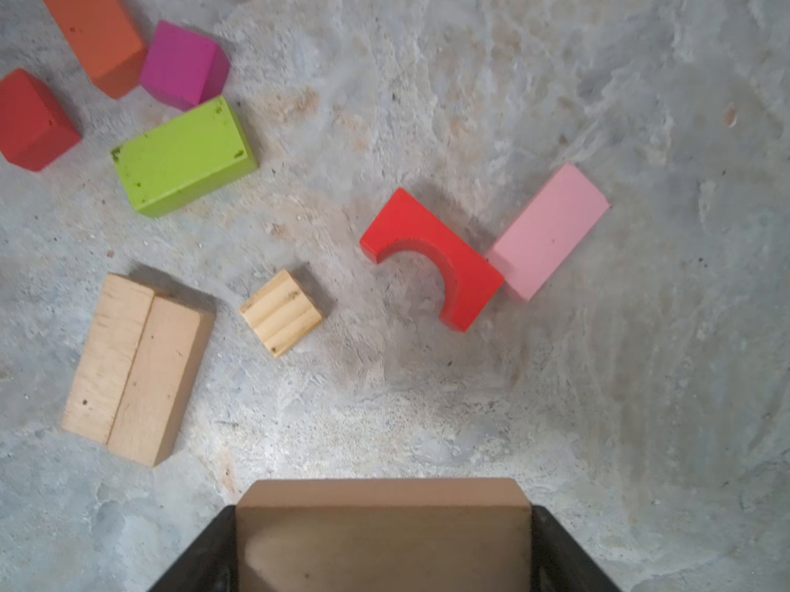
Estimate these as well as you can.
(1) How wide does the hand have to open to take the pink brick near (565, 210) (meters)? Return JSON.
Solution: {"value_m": 0.030}
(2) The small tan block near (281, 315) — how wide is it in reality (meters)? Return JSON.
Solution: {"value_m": 0.030}
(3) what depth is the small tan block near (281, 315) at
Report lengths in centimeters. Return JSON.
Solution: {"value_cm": 17.1}
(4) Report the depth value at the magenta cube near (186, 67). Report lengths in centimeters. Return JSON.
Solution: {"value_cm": 16.7}
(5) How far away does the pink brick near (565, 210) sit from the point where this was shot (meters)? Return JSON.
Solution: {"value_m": 0.170}
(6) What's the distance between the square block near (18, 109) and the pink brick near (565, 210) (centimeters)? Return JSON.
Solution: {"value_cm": 26.3}
